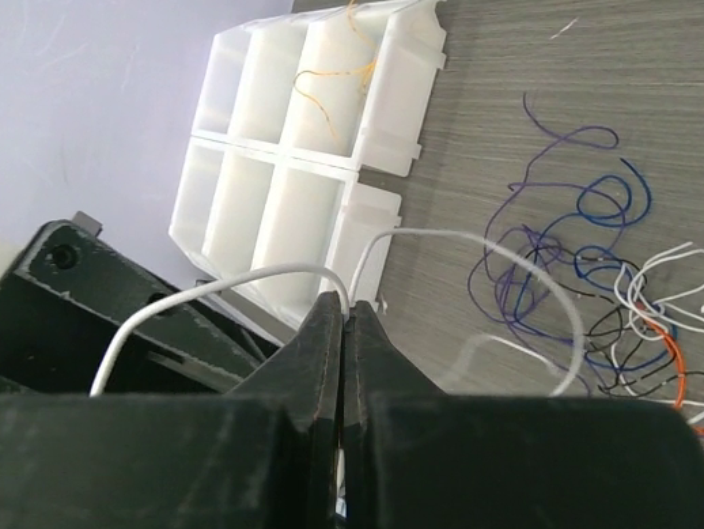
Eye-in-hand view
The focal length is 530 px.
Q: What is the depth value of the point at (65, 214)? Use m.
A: 0.69 meters
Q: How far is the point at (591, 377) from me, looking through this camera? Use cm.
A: 38 centimeters
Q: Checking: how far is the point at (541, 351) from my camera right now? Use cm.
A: 41 centimeters
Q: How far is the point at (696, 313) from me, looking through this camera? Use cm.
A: 33 centimeters
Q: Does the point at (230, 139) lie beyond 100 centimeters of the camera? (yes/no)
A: no
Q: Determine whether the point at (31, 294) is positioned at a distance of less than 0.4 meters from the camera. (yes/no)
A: yes
